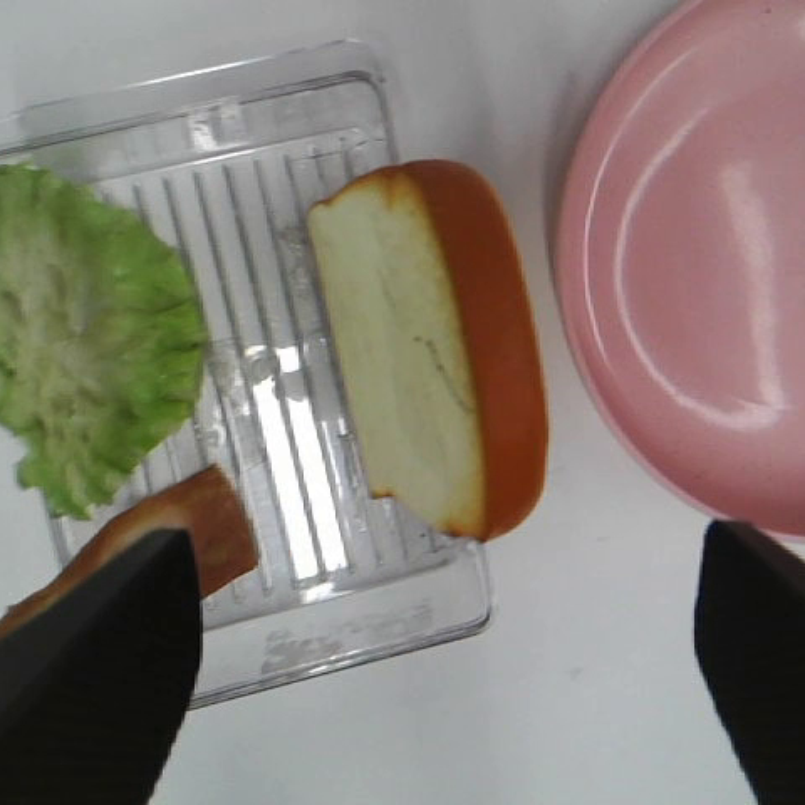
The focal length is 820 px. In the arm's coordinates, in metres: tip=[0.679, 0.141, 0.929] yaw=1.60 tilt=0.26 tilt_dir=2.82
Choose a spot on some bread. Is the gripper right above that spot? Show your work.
Bread: at (426, 369)
Where the gripper would land: (401, 429)
Gap right in the image: about 0.006 m
Gap up in the image: about 0.020 m
Image right, in the arm's axes = (cos(yaw), sin(yaw)) = (cos(1.60), sin(1.60)) = (-0.029, 1.000)
Image up, in the arm's axes = (-sin(yaw), cos(yaw)) = (-1.000, -0.029)
Move = gap right * image right + gap up * image up = 0.006 * (-0.029, 1.000) + 0.020 * (-1.000, -0.029) = (-0.020, 0.005) m
Goal = tip + move = (0.679, 0.141) + (-0.020, 0.005) = (0.659, 0.146) m
Distance to move = sqrt((-0.020)^2 + 0.005^2) = 0.021 m
Lined up (within 0.02 m)? 0.021 >= 0.02, so no
